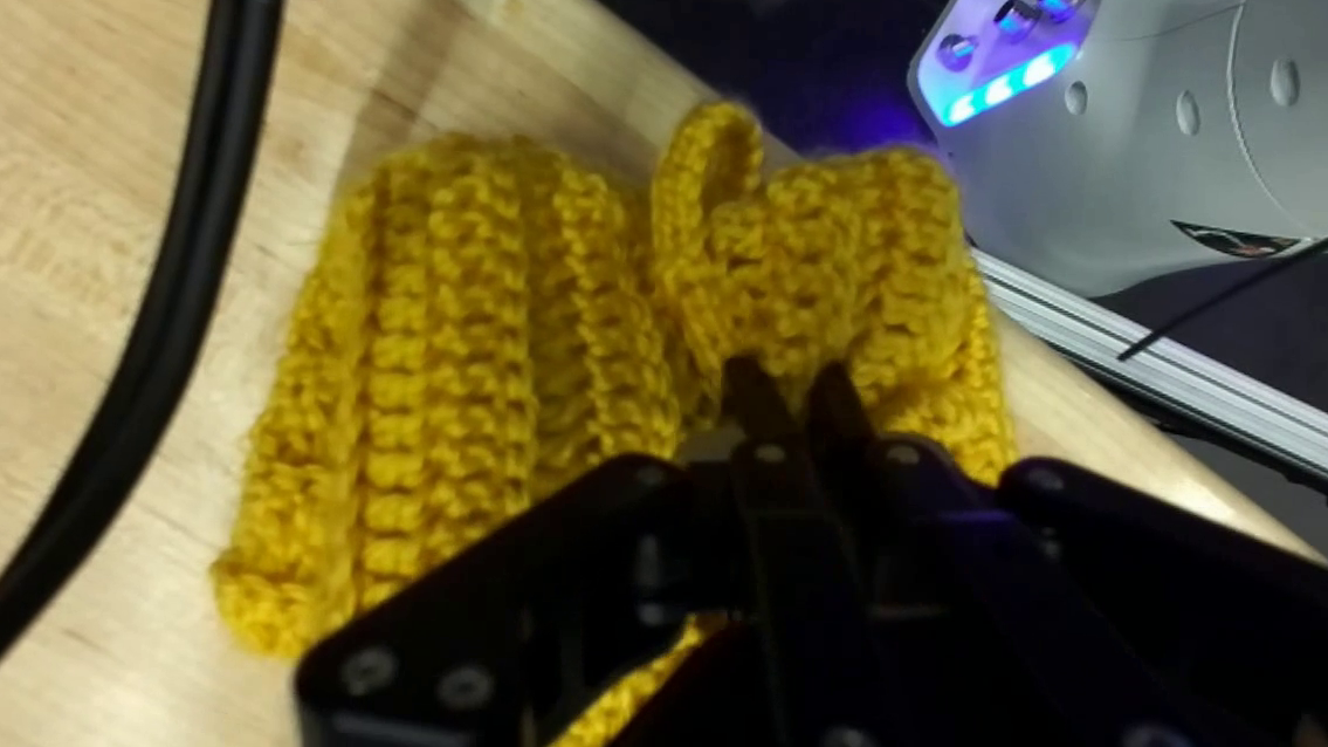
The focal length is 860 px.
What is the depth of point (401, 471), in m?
0.150
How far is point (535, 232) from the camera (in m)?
0.169
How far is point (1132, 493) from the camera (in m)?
0.118
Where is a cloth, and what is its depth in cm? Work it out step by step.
Location: (449, 354)
Edge pixels: (253, 425), (967, 246)
Span in the image = √((967 - 253)² + (425 - 246)²) = 736 px
True span ≈ 14.6 cm
Distance = focal length × true span / span in the image = 860 × 14.6 / 736 = 17.1 cm
